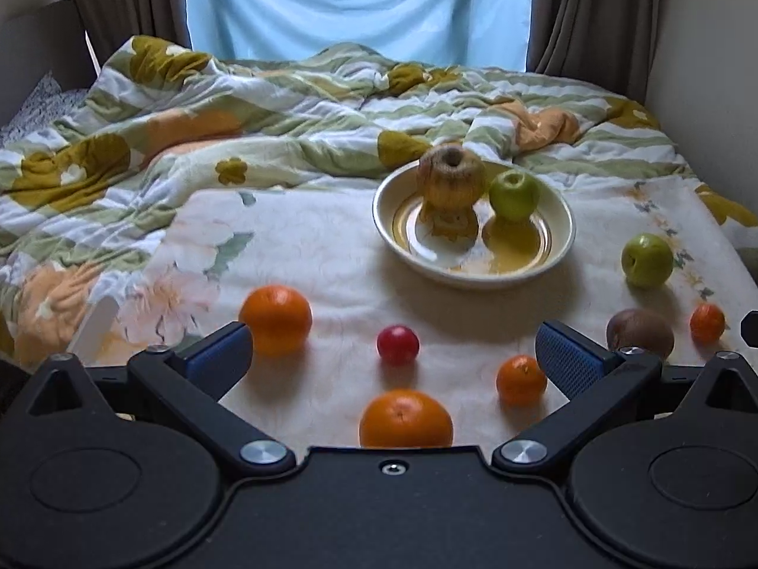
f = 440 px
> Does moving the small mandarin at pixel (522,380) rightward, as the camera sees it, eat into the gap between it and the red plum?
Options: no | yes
no
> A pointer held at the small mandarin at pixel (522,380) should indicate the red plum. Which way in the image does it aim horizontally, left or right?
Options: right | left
left
